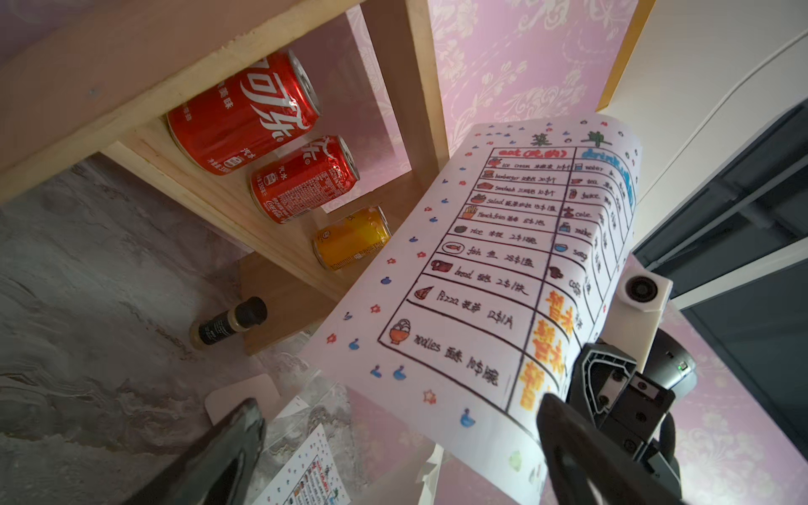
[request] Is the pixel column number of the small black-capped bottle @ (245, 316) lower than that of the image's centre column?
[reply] yes
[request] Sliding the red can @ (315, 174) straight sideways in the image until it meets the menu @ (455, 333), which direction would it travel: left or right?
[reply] right
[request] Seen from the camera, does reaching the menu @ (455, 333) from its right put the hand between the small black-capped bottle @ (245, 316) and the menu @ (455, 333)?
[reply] no
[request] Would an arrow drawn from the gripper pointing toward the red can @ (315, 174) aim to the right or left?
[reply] left
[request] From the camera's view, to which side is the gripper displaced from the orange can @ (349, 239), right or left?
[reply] right
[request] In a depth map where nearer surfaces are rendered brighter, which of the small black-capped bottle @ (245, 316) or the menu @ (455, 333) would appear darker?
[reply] the small black-capped bottle
